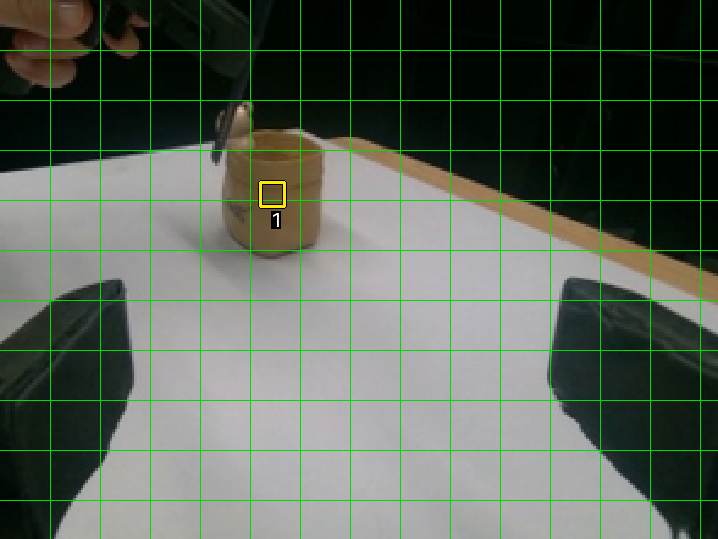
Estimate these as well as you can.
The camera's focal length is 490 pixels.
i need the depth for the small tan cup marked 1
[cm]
About 35.0 centimetres.
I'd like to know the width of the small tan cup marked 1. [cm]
About 7.5 centimetres.
